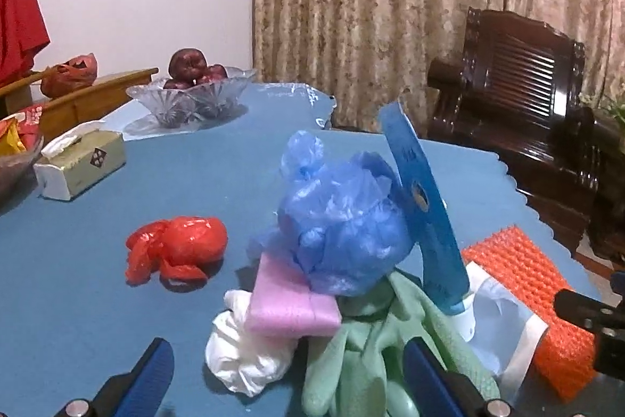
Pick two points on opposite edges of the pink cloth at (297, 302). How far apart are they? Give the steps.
Physical size: about 3.9 cm
Edge pixels: (253, 291), (339, 313)
Apparent size = sqrt((339 - 253)^2 + (313 - 291)^2) = 89 px
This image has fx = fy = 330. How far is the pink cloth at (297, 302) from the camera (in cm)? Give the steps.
Distance = focal length * physical size / apparent size = 330 * 3.9 / 89 = 14.5 cm
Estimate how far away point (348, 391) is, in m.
0.137
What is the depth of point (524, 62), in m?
1.165
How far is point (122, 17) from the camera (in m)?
1.208
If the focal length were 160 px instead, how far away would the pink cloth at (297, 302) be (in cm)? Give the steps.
Distance = focal length * physical size / apparent size = 160 * 3.9 / 89 = 7.0 cm
